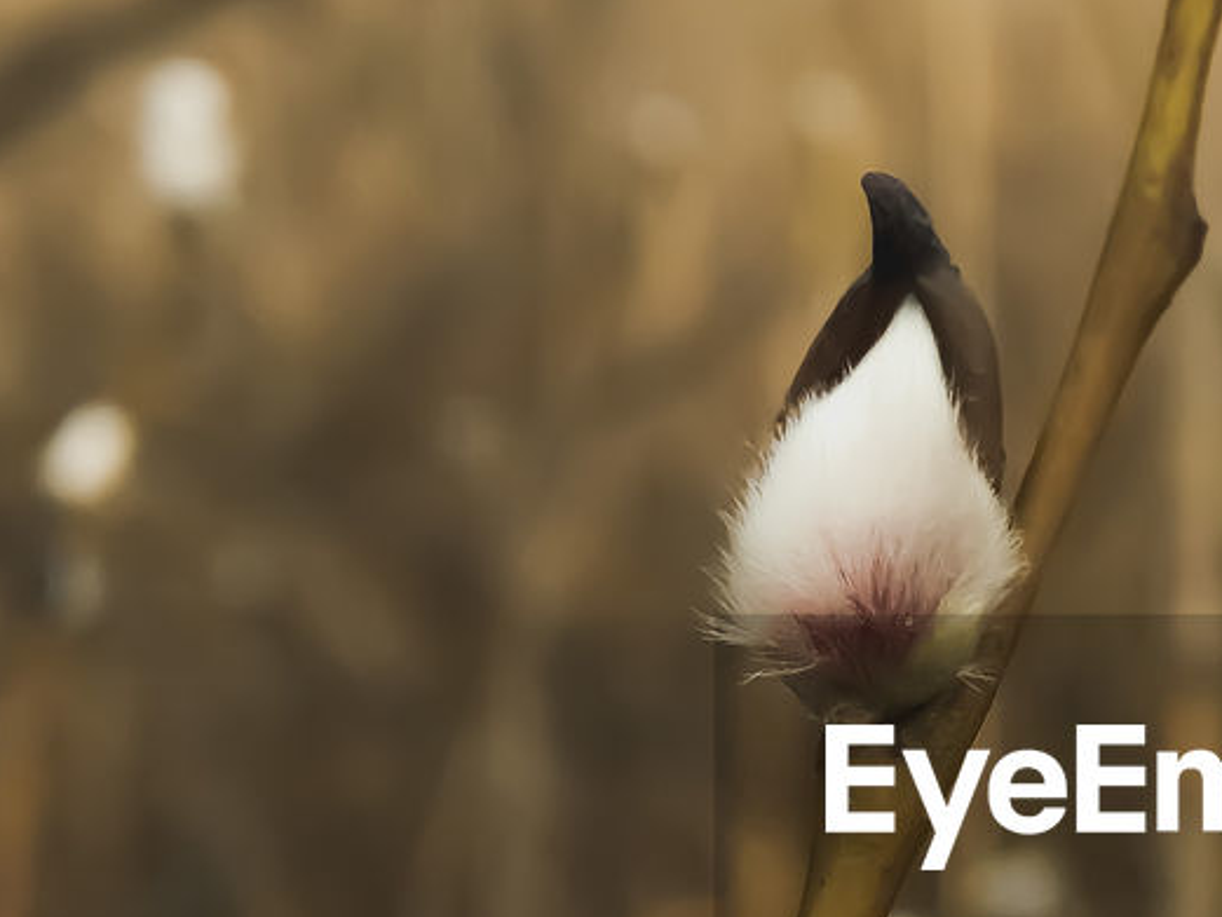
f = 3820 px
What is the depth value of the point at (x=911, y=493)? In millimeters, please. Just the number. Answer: 134
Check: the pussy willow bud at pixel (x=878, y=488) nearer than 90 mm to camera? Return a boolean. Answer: False
